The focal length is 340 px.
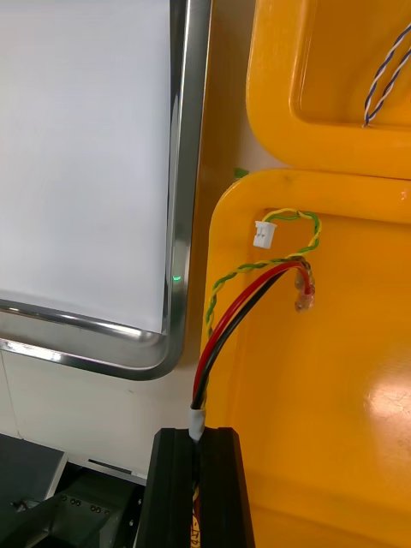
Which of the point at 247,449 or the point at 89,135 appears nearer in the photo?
the point at 89,135

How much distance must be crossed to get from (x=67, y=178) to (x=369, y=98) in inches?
6.97

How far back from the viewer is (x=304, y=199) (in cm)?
12.6

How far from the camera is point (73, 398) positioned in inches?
11.77

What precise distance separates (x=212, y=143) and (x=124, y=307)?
12.8cm

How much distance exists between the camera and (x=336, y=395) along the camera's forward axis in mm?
231

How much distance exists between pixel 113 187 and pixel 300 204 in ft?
0.417

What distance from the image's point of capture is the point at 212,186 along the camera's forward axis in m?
0.200

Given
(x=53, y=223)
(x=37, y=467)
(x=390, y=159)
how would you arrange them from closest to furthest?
(x=390, y=159) < (x=53, y=223) < (x=37, y=467)

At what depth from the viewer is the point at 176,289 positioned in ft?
0.646

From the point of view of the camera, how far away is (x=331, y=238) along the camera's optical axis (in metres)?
0.193

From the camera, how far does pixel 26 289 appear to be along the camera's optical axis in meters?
0.260

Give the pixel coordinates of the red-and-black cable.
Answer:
[248, 295]

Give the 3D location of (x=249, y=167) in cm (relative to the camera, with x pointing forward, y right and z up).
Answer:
(19.1, 2.9, 6.0)

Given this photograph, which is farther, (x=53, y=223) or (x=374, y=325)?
(x=53, y=223)

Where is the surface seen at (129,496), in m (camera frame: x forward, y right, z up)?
(0.557, -0.114, -0.370)

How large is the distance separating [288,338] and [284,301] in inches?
1.08

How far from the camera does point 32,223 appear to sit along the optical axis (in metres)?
0.235
